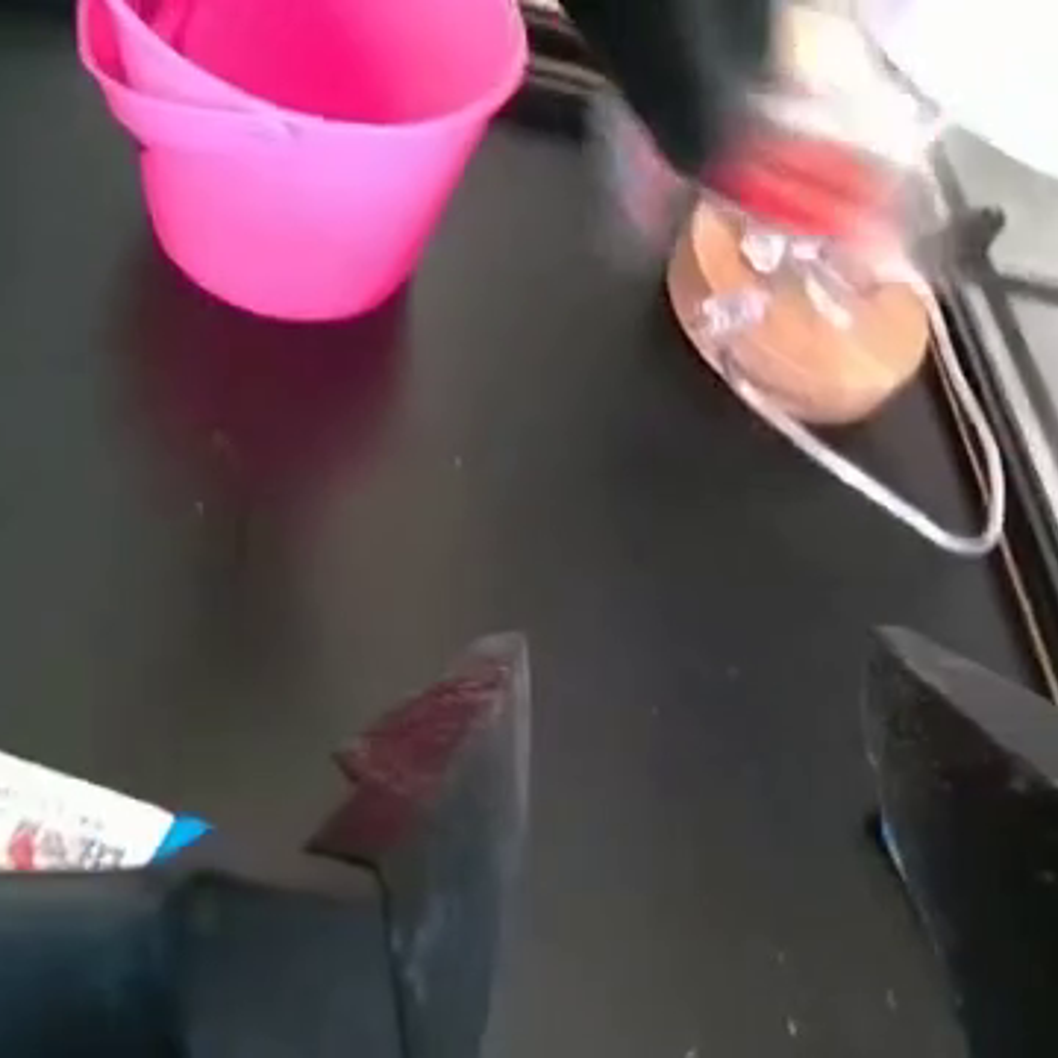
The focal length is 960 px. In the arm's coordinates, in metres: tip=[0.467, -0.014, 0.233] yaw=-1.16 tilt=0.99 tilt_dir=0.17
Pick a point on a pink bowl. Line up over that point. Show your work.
Pink bowl: pixel (301, 133)
Going straight down, the gripper lands at: (373, 976)
Error right in the picture: about -0.071 m
Error up in the picture: about 0.220 m
Picture right, in the arm's axes = (cos(yaw), sin(yaw)) = (cos(-1.16), sin(-1.16)) = (0.399, -0.917)
Picture up, in the arm's axes = (-sin(yaw), cos(yaw)) = (0.917, 0.399)
Move = error right * picture right + error up * picture up = -0.071 * (0.399, -0.917) + 0.220 * (0.917, 0.399) = (0.173, 0.153) m
Goal = tip + move = (0.467, -0.014) + (0.173, 0.153) = (0.640, 0.139) m
Distance to move = sqrt(0.173^2 + 0.153^2) = 0.231 m
Lined up to begin with (within 0.02 m)? 0.231 >= 0.02, so no
